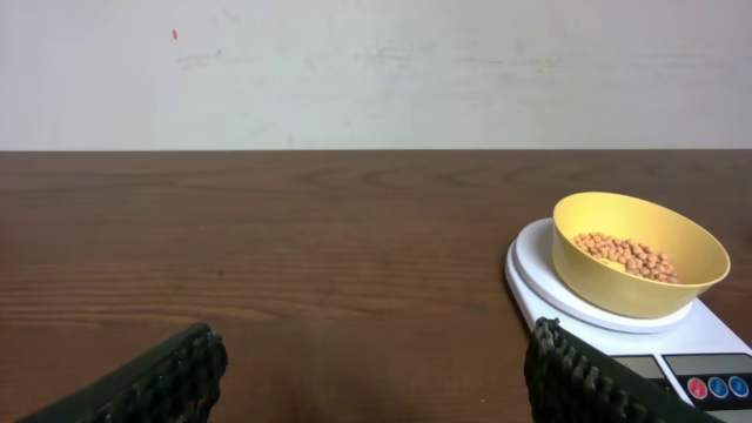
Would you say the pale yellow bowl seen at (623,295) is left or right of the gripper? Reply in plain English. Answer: Right, that's it.
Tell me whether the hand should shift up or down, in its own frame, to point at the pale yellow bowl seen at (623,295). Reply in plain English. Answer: Shift down.
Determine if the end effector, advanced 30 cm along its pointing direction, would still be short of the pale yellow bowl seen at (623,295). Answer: no
